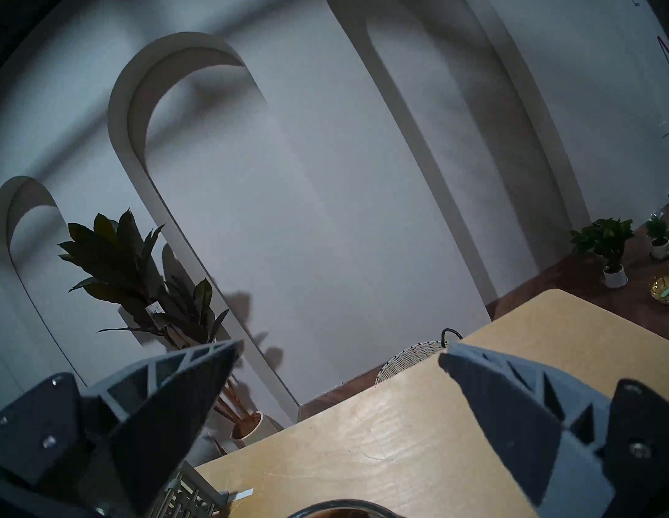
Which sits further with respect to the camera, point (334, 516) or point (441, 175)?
point (441, 175)

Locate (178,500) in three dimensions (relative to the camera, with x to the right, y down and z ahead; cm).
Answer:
(-19.0, 29.0, 30.8)

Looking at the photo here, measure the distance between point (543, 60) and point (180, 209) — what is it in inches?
85.09

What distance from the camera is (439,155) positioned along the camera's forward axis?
5.360 feet

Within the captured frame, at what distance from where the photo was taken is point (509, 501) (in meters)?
0.20

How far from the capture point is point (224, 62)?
1.53 meters

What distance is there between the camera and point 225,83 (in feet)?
5.08

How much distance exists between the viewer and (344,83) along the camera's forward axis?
1.39 meters

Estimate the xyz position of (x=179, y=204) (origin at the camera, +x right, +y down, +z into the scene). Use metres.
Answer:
(-0.878, -0.308, 1.664)

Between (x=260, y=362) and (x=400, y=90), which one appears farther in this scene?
(x=260, y=362)

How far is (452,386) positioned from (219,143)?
167.1 centimetres

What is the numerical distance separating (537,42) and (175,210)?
7.235 feet

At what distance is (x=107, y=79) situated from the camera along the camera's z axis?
1350mm

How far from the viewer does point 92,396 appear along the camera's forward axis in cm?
6.3

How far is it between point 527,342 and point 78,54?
2299 mm

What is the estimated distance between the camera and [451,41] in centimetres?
152.1

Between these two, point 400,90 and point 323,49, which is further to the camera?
point 400,90
